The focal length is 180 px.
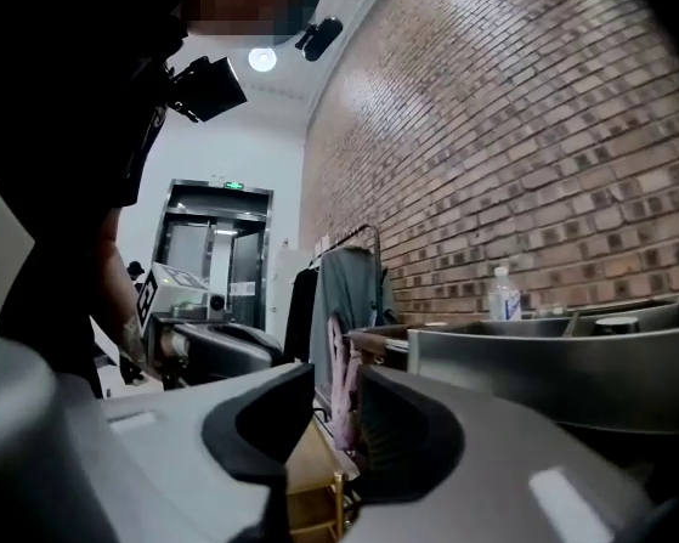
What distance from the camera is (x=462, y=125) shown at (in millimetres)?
594

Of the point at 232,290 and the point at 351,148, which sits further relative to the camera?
the point at 232,290

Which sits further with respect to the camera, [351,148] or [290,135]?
[290,135]

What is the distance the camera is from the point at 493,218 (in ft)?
1.71

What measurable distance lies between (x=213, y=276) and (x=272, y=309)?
1387 mm

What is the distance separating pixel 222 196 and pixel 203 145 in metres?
1.25

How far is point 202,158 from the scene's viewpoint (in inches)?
104.72

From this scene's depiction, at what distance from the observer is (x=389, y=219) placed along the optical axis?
104.5 cm

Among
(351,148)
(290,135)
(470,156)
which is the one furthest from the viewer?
(290,135)

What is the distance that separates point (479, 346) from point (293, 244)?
10.472 feet

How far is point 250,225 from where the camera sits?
10.080ft

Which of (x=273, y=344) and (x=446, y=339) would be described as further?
(x=446, y=339)

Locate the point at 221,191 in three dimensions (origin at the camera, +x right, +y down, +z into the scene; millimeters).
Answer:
(-2103, -1449, 2817)

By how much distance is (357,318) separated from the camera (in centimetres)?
79.5

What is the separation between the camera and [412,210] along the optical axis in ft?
2.89

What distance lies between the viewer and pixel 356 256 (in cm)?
86.4

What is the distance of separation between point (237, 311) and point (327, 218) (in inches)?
87.51

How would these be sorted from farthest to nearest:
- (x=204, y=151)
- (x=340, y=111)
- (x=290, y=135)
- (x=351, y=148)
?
1. (x=290, y=135)
2. (x=204, y=151)
3. (x=340, y=111)
4. (x=351, y=148)

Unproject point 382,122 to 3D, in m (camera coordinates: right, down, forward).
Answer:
(0.313, -1.097, 1.122)

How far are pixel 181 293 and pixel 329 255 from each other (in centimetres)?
62.7

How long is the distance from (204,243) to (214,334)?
3.47 m

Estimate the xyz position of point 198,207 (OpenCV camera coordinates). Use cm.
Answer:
(-247.3, -114.9, 267.7)

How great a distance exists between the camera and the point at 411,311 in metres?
0.85
